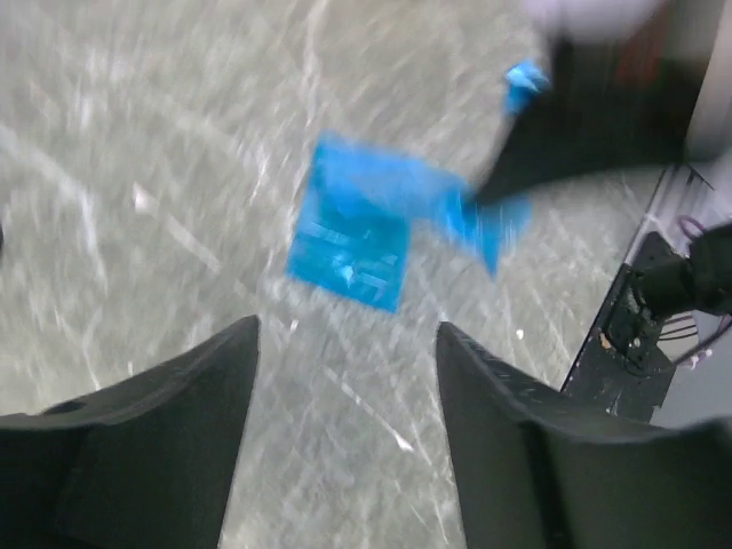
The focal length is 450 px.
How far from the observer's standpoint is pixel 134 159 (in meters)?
0.37

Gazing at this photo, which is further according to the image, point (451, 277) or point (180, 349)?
point (451, 277)

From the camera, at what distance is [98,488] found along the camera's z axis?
0.06 m

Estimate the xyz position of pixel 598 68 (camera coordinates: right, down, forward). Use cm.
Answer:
(9.6, -8.5, 18.1)

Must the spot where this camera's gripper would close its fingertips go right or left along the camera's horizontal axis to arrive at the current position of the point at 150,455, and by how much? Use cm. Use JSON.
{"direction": "left", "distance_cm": 3.1}

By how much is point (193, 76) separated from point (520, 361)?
1.407ft

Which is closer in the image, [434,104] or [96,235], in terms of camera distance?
[96,235]

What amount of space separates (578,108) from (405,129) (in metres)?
0.33

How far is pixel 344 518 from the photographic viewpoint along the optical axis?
355mm

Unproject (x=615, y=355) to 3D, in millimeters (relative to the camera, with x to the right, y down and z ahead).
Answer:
(294, 91, 519)

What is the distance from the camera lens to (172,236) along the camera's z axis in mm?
366

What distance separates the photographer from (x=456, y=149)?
52.0cm

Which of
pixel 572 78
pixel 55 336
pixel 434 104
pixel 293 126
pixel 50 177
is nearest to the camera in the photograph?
pixel 572 78

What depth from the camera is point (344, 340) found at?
1.307ft

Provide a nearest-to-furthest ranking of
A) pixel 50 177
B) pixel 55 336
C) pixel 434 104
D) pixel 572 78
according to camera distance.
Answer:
pixel 572 78 → pixel 55 336 → pixel 50 177 → pixel 434 104

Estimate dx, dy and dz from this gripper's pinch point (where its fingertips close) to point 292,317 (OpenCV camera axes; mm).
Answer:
(-56, 17, 236)

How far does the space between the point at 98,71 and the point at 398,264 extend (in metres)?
0.32

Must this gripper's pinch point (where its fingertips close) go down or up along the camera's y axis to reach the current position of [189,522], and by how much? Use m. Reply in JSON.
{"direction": "down", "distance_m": 0.034}

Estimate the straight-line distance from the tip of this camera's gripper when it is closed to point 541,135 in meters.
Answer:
0.14

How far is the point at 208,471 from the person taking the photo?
10.4 centimetres

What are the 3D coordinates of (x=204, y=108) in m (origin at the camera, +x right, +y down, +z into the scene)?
(-0.148, -0.156, 0.411)

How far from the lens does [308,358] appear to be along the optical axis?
1.248 ft

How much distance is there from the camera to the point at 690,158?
0.17m

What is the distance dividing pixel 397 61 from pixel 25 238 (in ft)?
1.37

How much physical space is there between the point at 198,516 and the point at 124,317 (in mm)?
278

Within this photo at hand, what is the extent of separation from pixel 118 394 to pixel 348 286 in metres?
0.33

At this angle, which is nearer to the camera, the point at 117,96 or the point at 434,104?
the point at 117,96
